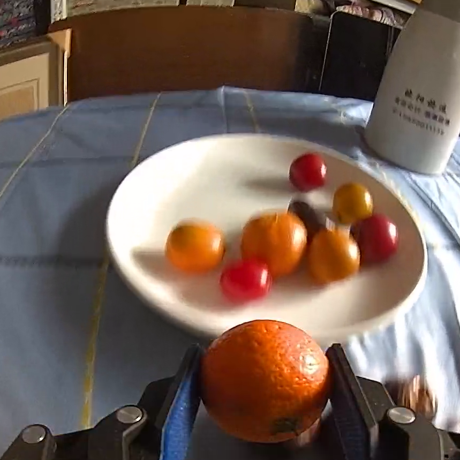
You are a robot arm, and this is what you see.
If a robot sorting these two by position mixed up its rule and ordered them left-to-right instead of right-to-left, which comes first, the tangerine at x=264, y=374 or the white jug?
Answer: the tangerine
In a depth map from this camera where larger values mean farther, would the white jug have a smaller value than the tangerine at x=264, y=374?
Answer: no
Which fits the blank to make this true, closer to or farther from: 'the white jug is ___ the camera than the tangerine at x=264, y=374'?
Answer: farther from
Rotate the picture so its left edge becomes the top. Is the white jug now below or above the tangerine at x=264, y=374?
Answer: below
